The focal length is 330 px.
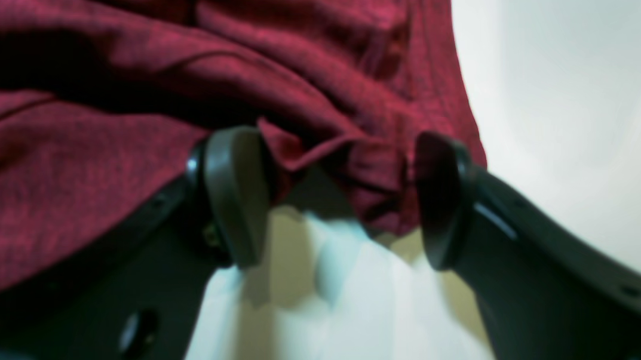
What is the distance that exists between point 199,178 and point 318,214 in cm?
4.7

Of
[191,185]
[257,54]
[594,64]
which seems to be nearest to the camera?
[191,185]

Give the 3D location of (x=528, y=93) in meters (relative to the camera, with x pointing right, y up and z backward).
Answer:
(0.096, 0.040, -0.144)

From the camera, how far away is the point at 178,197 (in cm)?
7.9

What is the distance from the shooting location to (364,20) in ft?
0.40

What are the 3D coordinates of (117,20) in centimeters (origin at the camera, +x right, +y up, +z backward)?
(-6.2, 4.9, -10.5)

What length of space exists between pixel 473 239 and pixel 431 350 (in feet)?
0.20

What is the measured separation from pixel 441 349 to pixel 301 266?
6.0 centimetres

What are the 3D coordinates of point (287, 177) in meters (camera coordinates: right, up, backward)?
(-0.010, 0.001, -0.105)

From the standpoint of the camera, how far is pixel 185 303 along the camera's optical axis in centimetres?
7.8

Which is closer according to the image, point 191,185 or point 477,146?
point 191,185

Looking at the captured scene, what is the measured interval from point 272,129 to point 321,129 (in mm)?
16

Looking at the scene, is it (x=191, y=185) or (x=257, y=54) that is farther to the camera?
(x=257, y=54)

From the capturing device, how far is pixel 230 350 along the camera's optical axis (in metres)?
0.10

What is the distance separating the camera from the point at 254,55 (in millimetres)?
112

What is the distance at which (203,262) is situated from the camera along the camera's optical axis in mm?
85

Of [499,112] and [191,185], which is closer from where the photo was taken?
[191,185]

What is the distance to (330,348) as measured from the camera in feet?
0.36

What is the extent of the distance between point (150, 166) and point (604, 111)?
0.660 ft

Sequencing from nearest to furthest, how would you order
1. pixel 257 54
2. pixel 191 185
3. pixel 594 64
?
pixel 191 185 < pixel 257 54 < pixel 594 64

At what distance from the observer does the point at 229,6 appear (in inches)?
4.61

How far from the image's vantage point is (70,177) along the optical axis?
106 millimetres

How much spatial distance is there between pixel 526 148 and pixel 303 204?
0.10 m
